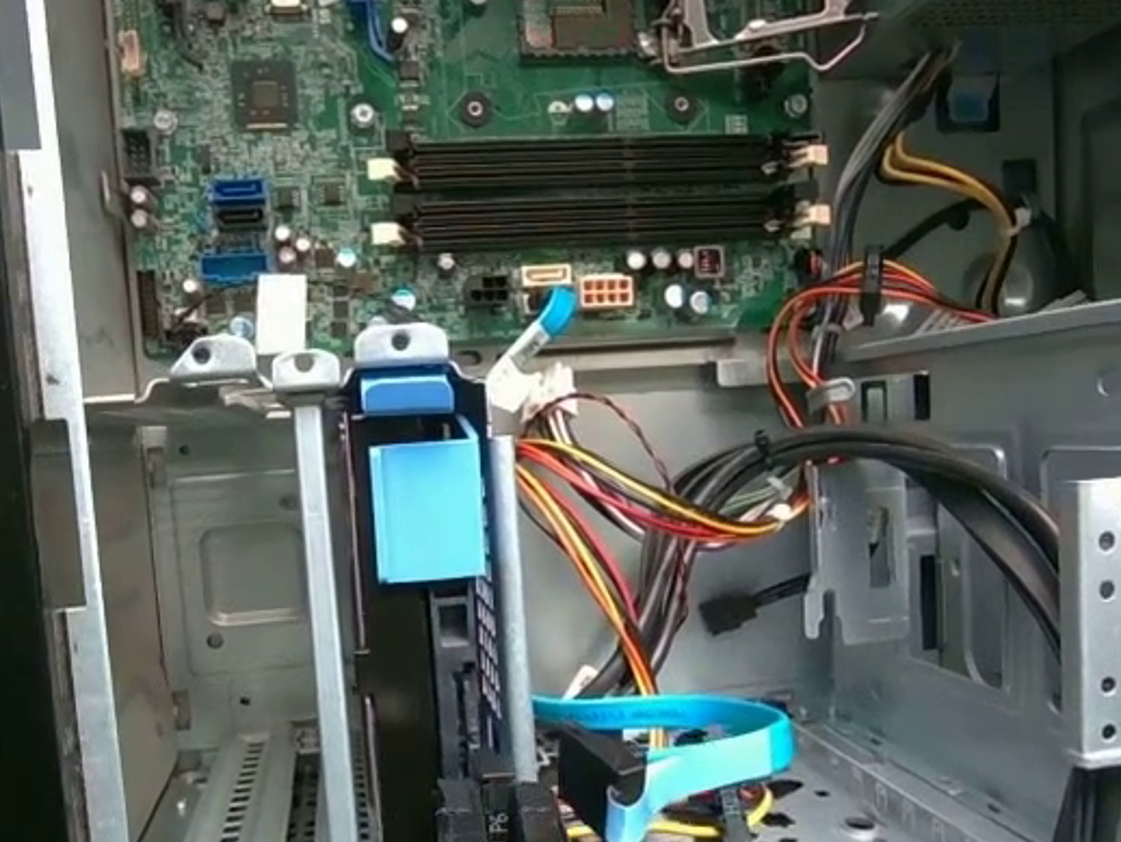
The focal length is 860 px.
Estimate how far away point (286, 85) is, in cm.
28.7
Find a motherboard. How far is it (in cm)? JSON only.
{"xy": [438, 141], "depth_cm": 29.2}
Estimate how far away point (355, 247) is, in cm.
29.2
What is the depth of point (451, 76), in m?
0.293
